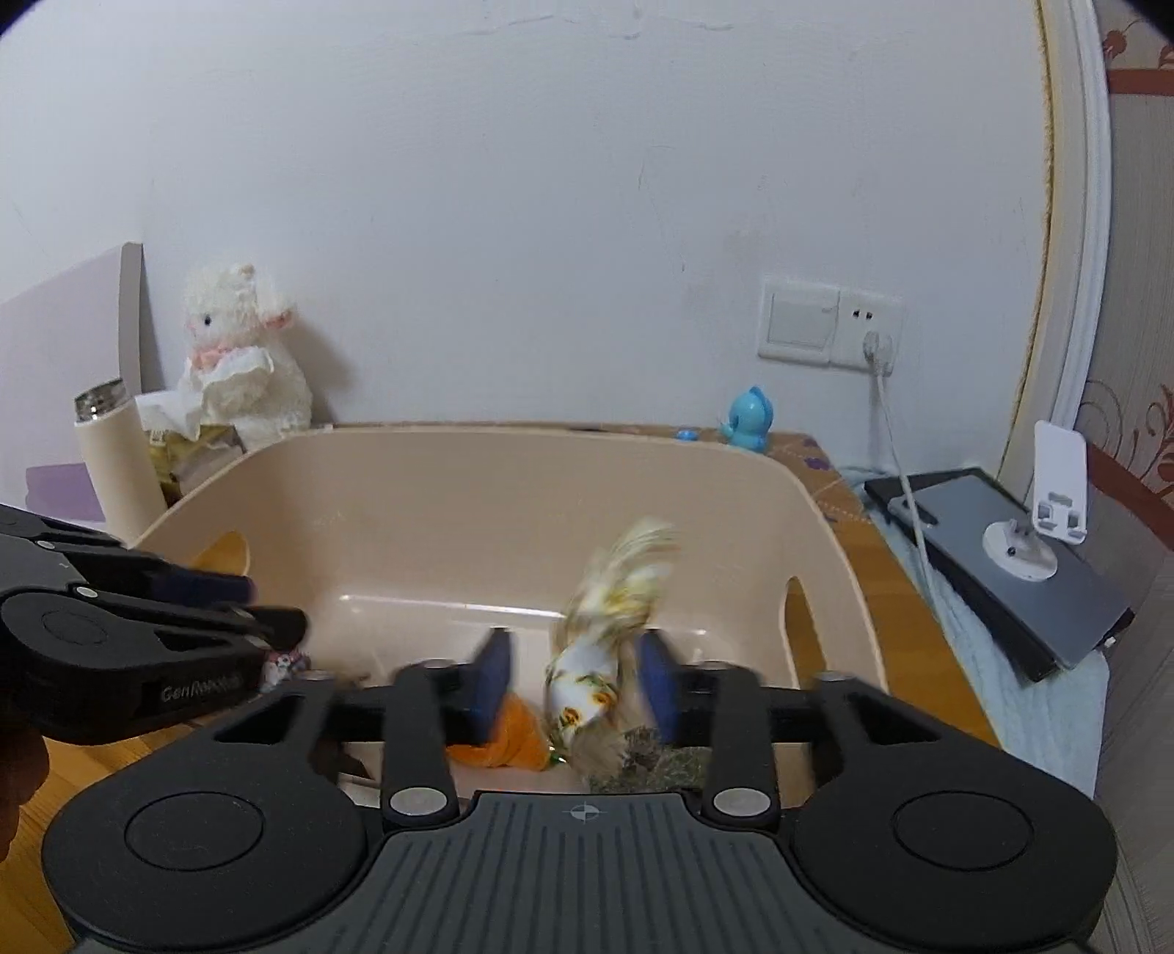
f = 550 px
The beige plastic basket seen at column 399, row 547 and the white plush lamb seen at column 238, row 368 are 31.6 centimetres apart.
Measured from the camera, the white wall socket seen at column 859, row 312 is 52.2 centimetres away.
